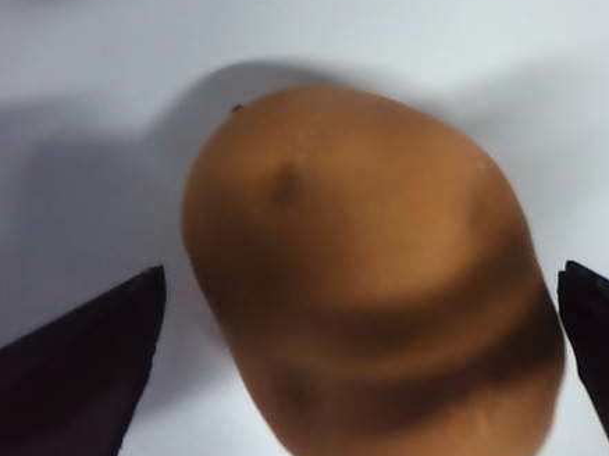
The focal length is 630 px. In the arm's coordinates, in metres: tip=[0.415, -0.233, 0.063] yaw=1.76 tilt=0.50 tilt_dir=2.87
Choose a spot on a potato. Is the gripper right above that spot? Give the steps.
Potato: at (369, 291)
Going straight down, the gripper lands at: (364, 285)
Error right in the picture ≈ -0.004 m
Error up in the picture ≈ 0.002 m
Picture right, in the arm's axes = (cos(yaw), sin(yaw)) = (cos(1.76), sin(1.76)) = (-0.188, 0.982)
Picture up, in the arm's axes = (-sin(yaw), cos(yaw)) = (-0.982, -0.188)
Move = error right × picture right + error up × picture up = -0.004 × (-0.188, 0.982) + 0.002 × (-0.982, -0.188) = (-0.001, -0.004) m
New position = tip + move = (0.415, -0.233) + (-0.001, -0.004) = (0.414, -0.237) m
Length of the move = √((-0.001)² + (-0.004)²) = 0.004 m
Lined up (within 0.02 m)? 0.004 < 0.02, so yes
